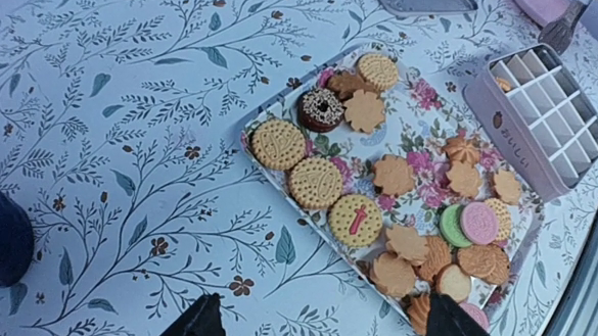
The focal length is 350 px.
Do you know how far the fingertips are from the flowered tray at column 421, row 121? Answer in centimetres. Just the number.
31

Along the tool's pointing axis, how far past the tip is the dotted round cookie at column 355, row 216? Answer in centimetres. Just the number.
18

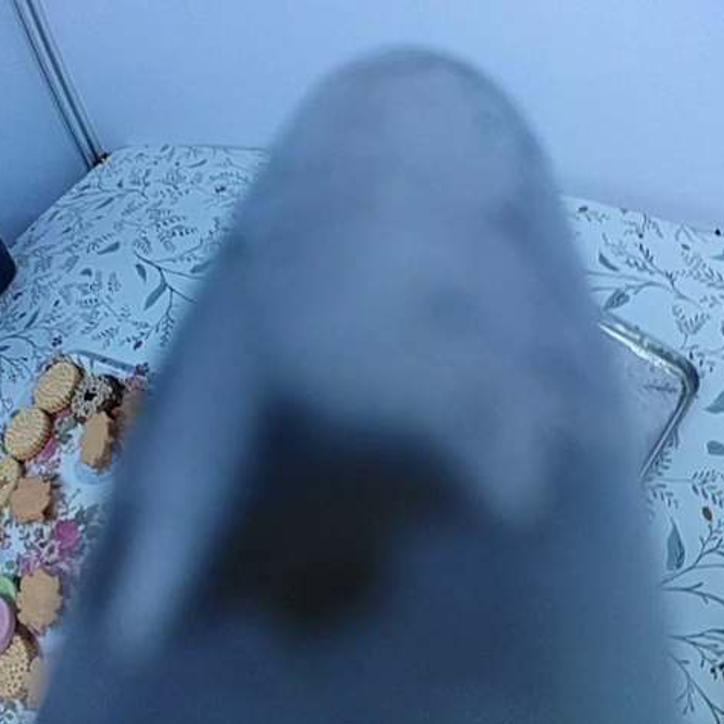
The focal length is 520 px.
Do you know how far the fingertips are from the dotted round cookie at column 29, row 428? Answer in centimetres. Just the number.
40

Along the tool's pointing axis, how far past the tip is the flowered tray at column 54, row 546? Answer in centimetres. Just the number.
15

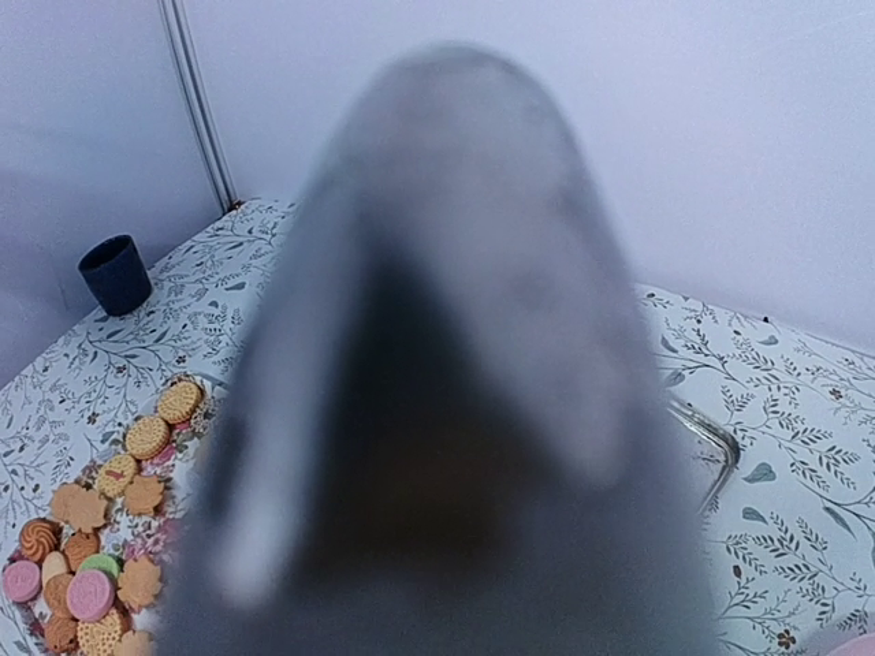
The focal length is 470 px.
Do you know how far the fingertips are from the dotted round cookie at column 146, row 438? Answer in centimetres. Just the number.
39

